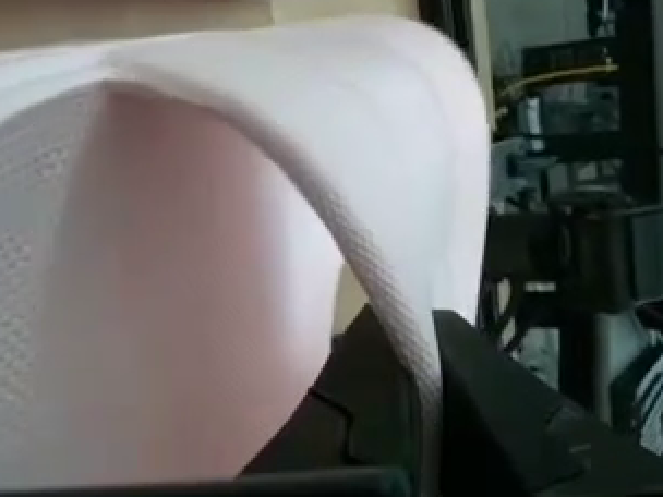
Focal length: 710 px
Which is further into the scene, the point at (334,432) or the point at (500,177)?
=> point at (500,177)
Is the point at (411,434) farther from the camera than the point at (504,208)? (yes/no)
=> no
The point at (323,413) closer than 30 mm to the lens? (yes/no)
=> no
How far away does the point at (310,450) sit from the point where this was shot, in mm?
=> 65
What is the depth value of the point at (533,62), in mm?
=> 3824
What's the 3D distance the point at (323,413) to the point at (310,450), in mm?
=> 8
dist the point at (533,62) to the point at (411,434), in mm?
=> 4053
